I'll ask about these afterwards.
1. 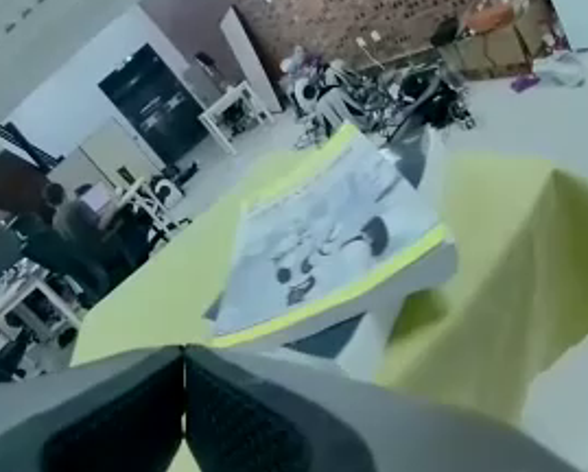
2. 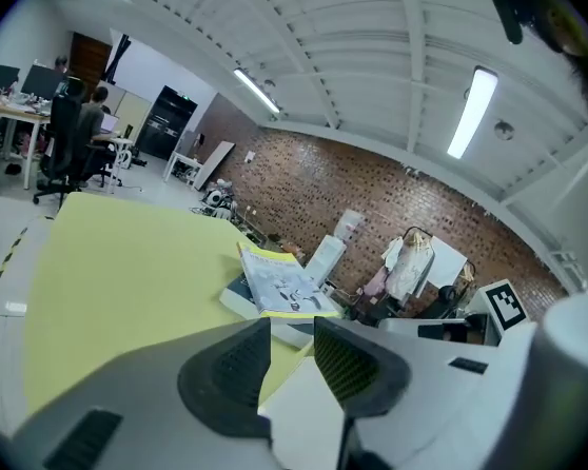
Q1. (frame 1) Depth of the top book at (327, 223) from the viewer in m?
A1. about 0.31 m

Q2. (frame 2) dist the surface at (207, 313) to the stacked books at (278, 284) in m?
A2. about 0.16 m

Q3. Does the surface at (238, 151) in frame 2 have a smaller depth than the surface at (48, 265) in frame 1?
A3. no

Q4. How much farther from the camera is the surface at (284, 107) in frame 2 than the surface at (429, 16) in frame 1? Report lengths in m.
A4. 0.96 m

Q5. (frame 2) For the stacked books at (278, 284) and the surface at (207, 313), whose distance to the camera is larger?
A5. the stacked books at (278, 284)

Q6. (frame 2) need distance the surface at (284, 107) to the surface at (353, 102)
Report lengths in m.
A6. about 1.90 m

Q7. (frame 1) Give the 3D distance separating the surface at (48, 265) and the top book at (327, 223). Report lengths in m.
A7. about 2.24 m

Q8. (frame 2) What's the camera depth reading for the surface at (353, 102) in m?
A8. about 2.19 m

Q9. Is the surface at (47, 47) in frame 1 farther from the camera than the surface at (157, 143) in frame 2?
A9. no

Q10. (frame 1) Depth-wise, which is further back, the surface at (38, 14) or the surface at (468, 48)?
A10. the surface at (38, 14)

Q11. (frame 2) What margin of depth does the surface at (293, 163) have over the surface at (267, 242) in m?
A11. about 0.71 m

